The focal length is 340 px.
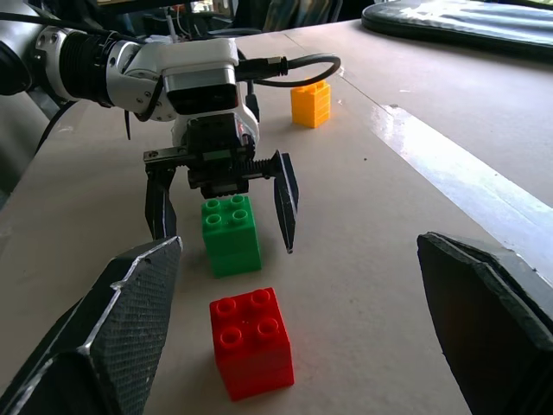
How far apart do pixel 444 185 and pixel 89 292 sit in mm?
260

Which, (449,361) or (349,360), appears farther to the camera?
(349,360)

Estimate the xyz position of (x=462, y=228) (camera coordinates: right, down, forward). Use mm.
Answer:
(126, 12, 225)

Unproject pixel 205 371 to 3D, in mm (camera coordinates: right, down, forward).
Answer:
(-34, 80, 169)

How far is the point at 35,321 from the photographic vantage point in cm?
20.0

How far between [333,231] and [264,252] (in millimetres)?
50

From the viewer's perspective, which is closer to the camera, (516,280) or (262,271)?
(516,280)

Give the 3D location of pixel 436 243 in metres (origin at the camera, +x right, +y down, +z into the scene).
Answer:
(0.043, 0.009, 0.090)

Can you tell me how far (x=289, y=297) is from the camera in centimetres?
19.8

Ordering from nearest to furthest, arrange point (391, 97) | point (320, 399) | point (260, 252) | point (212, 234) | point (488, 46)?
point (320, 399) < point (212, 234) < point (260, 252) < point (391, 97) < point (488, 46)

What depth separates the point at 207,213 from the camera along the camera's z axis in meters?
0.209

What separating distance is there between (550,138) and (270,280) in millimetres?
281

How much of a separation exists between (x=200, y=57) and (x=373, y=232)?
0.155 meters

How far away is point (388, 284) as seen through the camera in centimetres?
19.7

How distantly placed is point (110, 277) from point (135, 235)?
194mm

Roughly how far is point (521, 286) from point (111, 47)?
31.7cm

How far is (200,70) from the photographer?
196 millimetres

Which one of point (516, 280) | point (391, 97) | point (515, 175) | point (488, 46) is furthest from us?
point (488, 46)

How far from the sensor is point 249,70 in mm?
211

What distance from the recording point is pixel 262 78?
216 millimetres

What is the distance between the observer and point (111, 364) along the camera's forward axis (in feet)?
0.201

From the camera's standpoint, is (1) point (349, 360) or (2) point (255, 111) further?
(2) point (255, 111)

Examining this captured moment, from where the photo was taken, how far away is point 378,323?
0.587 feet
